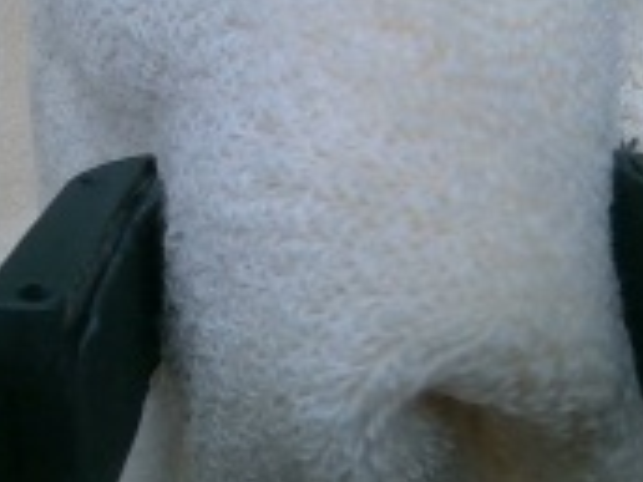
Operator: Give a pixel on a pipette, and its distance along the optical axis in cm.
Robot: No pipette visible
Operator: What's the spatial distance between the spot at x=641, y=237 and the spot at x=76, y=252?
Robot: 5.8 centimetres
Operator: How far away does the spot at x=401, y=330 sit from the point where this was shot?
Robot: 7.7 centimetres
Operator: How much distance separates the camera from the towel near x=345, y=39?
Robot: 8.8 centimetres
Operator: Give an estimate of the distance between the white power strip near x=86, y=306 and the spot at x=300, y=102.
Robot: Not visible
